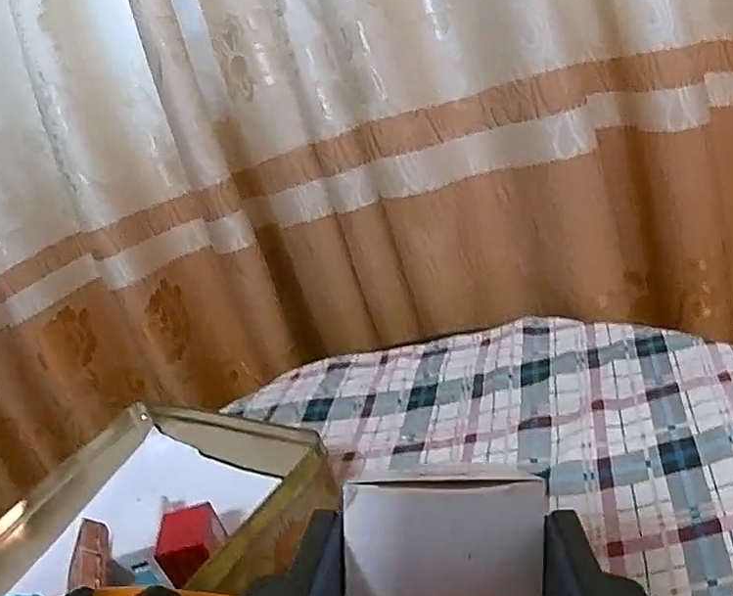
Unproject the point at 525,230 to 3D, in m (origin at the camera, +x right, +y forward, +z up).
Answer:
(0.127, 0.473, 0.056)

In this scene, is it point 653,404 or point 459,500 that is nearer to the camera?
point 459,500

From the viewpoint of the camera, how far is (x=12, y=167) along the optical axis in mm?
630

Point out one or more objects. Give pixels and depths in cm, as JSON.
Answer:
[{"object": "small white box", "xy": [443, 539], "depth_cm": 10.5}]

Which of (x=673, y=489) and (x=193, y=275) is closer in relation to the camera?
(x=673, y=489)

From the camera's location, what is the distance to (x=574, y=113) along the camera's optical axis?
40.2cm

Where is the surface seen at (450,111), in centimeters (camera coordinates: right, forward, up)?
(6.4, 46.1, 15.0)

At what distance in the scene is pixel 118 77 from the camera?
587 millimetres

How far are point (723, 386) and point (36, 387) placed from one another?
81.8 cm

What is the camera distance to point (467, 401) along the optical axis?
15.59 inches

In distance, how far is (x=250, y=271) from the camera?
56.7cm

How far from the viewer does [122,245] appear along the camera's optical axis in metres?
0.573

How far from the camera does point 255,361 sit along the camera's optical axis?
67.8cm

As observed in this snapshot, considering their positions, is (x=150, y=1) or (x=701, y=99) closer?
(x=701, y=99)

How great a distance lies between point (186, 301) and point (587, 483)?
483 mm

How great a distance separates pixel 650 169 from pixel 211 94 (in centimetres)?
38.8

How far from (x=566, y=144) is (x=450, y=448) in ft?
0.764

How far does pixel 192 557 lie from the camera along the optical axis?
290mm
